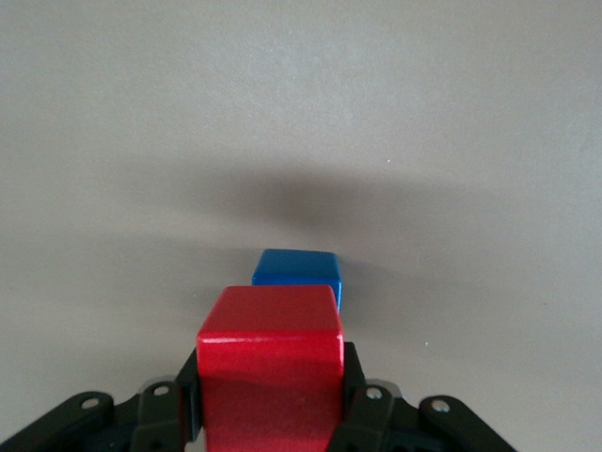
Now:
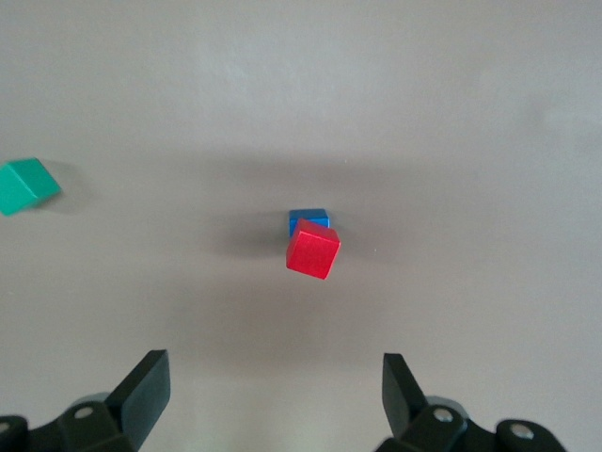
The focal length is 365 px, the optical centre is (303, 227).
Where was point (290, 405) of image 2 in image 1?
out of view
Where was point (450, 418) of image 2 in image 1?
on the gripper
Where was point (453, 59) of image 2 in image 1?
out of view
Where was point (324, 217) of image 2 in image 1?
[330, 277]
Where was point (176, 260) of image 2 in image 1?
[37, 321]
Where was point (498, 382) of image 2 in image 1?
out of view
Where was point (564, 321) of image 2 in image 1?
out of view
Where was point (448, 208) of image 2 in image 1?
[582, 282]
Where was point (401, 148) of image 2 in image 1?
[505, 149]
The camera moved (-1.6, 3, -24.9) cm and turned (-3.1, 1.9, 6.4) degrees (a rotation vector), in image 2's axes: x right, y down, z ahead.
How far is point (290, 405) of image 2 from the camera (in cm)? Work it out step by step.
In image 1: out of view, so can't triangulate
Estimated depth ≈ 59.0 cm
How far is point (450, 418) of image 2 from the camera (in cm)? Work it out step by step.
In image 1: it moves with the camera, so can't triangulate
Estimated depth ≈ 10.1 cm
